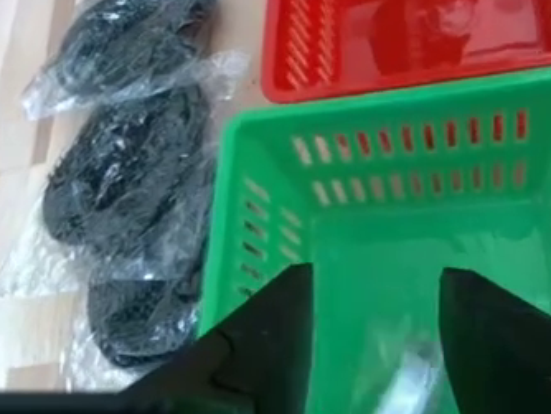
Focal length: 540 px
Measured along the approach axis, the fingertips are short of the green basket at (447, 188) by 3.3 in.
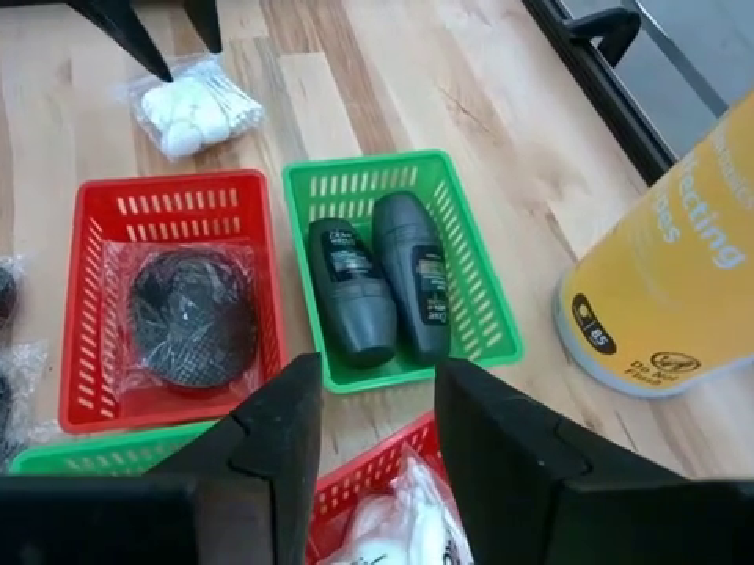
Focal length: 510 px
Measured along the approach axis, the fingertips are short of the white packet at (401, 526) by 2.6 in.
